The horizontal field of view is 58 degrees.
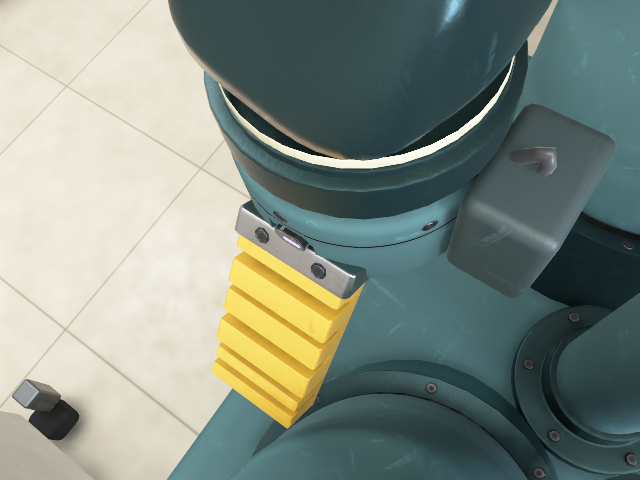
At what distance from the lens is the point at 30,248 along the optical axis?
4.680ft

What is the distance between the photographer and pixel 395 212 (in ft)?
0.393

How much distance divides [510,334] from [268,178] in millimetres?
252

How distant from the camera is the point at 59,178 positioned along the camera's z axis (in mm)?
1498

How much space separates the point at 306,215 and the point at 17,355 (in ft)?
4.606

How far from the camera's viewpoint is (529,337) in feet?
1.053

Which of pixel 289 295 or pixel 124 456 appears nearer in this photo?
pixel 289 295

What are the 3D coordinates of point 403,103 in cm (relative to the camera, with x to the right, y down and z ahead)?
(1.2, -2.0, 8.5)

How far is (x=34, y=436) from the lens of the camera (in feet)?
3.390

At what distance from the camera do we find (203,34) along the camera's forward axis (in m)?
0.102

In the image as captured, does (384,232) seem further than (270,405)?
No

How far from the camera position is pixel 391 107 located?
0.085 m

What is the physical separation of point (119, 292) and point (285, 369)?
1.272 m

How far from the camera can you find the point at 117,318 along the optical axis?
1333mm

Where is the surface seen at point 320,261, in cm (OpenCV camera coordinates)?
(0.0, 0.6, 14.9)

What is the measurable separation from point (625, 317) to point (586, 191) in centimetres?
12.5

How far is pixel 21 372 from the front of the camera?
130.5 cm

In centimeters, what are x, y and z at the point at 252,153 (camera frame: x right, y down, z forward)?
(-1.4, -1.7, 11.6)

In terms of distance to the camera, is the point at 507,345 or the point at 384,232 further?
the point at 507,345

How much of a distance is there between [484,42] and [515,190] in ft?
0.137

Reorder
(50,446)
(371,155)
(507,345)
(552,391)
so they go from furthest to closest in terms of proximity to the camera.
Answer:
(50,446), (507,345), (552,391), (371,155)

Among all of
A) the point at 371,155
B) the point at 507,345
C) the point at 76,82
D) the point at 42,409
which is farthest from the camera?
the point at 76,82

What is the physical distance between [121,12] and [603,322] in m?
1.766
